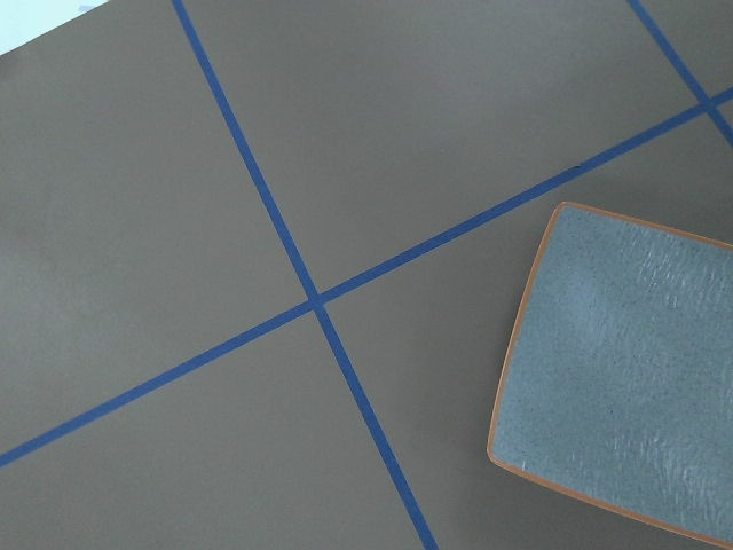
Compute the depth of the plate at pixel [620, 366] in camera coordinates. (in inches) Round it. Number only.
16
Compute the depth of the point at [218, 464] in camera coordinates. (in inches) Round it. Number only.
18
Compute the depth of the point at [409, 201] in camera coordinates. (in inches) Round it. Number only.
19
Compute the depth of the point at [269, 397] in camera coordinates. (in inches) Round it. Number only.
18
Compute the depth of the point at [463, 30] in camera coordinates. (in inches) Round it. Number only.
21
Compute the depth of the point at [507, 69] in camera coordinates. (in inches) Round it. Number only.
20
